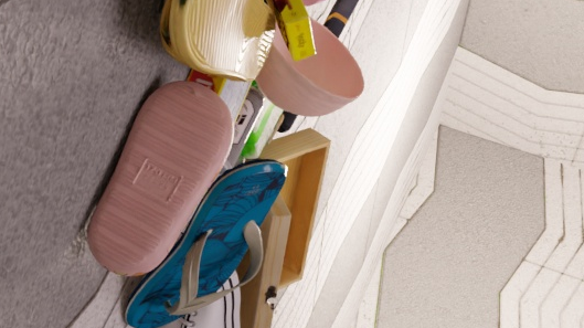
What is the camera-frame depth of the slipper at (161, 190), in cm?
95.4
